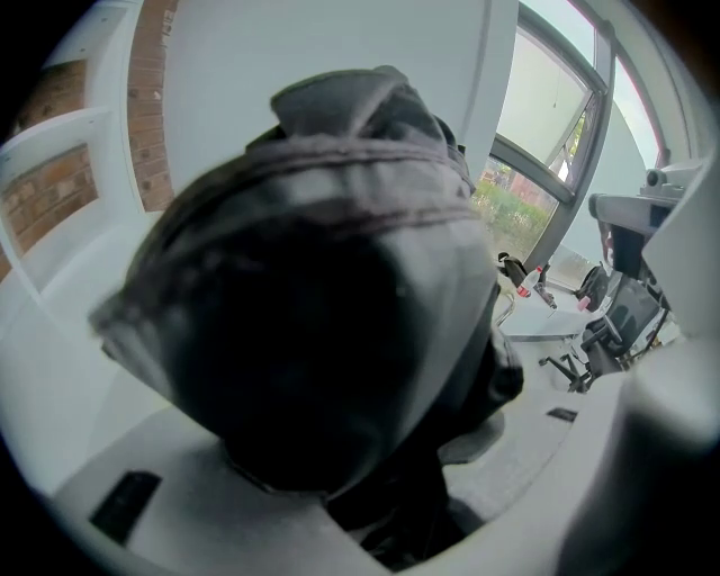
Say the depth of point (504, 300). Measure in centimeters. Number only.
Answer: 77.0
